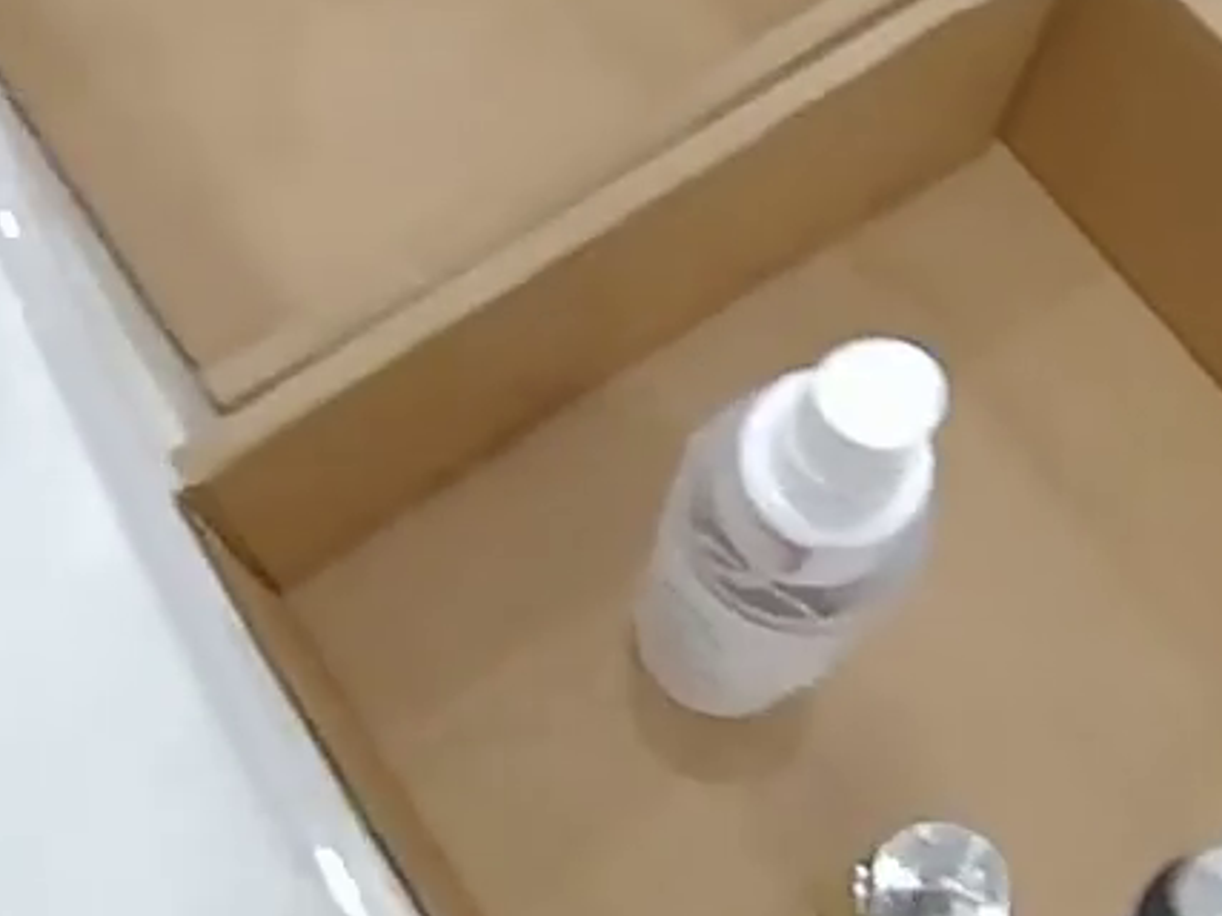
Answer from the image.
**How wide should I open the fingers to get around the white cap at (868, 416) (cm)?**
1.7 cm

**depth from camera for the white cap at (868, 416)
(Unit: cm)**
16.2 cm

